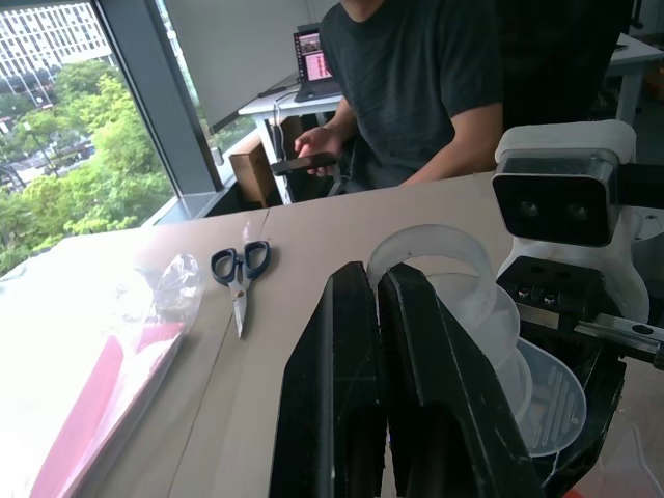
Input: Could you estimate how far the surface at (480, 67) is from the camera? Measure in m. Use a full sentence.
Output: The z-distance from the camera to the surface at (480, 67) is 0.724 m.
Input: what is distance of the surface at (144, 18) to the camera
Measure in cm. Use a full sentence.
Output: The camera sees the surface at (144, 18) at a depth of 99.6 cm.
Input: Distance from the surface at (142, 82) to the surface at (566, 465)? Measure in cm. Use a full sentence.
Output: The vector from the surface at (566, 465) to the surface at (142, 82) has a length of 120.2 cm.
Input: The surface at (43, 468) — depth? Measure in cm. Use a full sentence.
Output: The range from the camera to the surface at (43, 468) is 29.6 cm.
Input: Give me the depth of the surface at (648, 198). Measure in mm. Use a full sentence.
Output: Looking through the camera, the surface at (648, 198) is about 145 mm away.
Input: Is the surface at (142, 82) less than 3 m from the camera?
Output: yes
